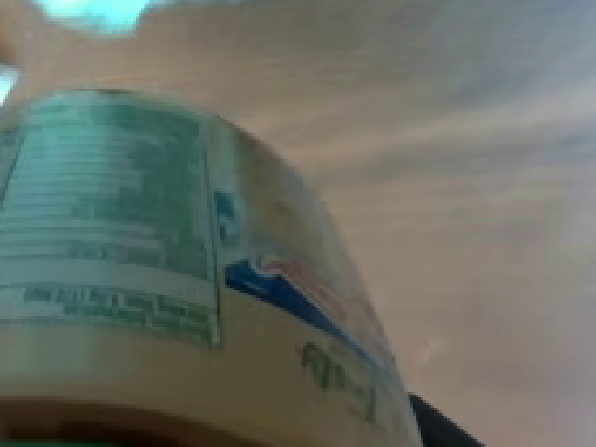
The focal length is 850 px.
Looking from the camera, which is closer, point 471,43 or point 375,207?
point 471,43

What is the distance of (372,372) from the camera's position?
0.269 ft

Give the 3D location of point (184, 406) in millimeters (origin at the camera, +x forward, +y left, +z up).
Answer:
(64, 9, -13)

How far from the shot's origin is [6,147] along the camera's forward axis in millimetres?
89

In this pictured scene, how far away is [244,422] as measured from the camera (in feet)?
0.216

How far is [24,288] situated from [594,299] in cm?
16.6

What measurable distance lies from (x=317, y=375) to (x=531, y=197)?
12.2 cm

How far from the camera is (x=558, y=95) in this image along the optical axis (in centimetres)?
16.0

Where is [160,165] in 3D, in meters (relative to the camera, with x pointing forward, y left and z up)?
(0.088, 0.014, 0.006)

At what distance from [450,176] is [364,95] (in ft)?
0.089

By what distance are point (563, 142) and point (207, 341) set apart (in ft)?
0.382

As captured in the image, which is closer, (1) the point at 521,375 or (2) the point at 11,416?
(2) the point at 11,416

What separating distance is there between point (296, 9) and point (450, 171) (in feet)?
0.165

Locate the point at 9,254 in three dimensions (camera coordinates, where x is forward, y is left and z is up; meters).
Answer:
(0.073, 0.026, -0.003)

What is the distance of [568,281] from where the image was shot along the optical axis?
208 millimetres

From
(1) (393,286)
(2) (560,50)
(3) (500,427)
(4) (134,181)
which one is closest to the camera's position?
(4) (134,181)

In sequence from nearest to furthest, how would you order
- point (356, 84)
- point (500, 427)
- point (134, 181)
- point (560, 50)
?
point (134, 181) → point (560, 50) → point (356, 84) → point (500, 427)

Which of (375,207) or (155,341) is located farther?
(375,207)

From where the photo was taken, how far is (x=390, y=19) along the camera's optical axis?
156 millimetres

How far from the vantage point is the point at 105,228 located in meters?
0.077

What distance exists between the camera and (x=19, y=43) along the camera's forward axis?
19.6 centimetres

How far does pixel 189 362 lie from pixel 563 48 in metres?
0.105

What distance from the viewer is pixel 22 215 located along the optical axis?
0.078 metres
